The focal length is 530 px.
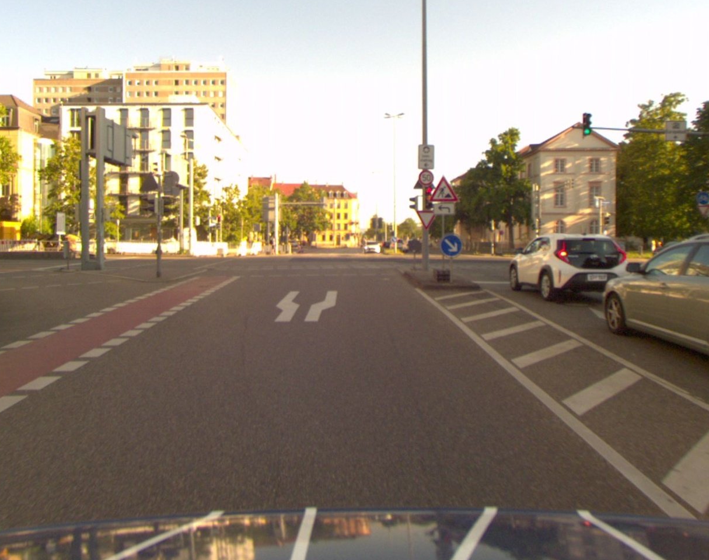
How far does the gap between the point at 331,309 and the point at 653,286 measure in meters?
5.87

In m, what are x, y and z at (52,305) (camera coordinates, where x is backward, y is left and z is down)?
(-12.48, 7.46, 0.62)

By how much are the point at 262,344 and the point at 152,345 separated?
65.9 inches

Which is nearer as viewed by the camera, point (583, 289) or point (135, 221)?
point (583, 289)

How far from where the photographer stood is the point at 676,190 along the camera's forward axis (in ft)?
212

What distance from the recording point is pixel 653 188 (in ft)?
207

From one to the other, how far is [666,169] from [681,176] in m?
5.28

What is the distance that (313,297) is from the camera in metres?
13.7

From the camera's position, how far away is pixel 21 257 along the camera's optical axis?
1262 inches

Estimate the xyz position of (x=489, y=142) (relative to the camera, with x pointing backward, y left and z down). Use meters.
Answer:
(-67.23, -16.49, -17.35)

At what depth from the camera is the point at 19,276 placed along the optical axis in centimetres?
2078

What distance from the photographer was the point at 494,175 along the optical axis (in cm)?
6674

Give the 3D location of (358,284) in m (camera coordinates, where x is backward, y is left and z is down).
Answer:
(-16.85, 0.00, 0.10)

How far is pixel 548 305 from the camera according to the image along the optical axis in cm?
1171

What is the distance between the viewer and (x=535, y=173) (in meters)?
68.3

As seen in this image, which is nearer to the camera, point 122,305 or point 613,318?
point 613,318

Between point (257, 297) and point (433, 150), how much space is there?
937cm

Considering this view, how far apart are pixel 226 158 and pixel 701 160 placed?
57729 mm

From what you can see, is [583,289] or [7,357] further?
[583,289]

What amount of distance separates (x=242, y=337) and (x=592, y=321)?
618 cm

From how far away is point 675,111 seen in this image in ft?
201

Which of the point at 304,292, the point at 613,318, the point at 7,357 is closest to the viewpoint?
the point at 7,357

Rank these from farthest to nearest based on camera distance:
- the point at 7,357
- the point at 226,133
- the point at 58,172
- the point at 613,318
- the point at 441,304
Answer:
1. the point at 226,133
2. the point at 58,172
3. the point at 441,304
4. the point at 613,318
5. the point at 7,357
